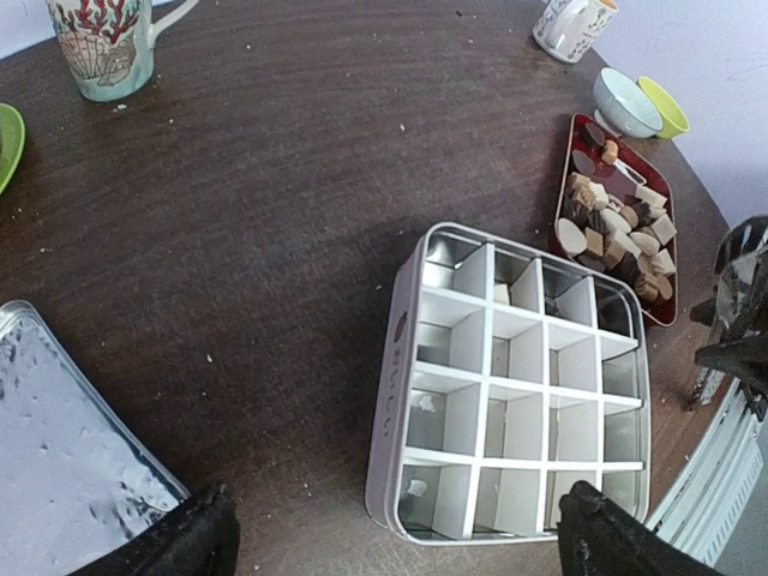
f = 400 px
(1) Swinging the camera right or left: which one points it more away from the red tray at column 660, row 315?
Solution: left
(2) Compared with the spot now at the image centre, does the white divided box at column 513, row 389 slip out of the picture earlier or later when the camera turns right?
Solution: later
